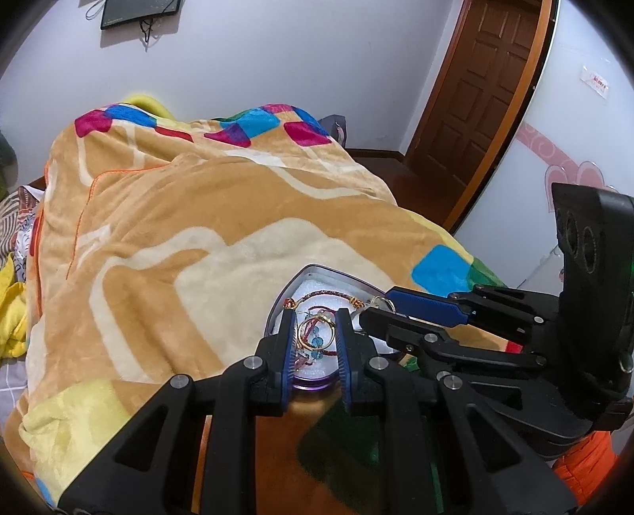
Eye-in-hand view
Of the spot at pixel (130,187) and the spot at pixel (480,184), the one with the larger depth is the spot at pixel (480,184).
The camera's distance to the spot at pixel (442,396) comes out to 0.061 m.
The camera's distance to the spot at pixel (318,102) comes out to 1.329 m.
The depth of the spot at pixel (490,156) is 0.823 m.
When the spot at pixel (397,106) and the spot at pixel (355,396) are compared by distance to the camera, the closer is the spot at pixel (355,396).
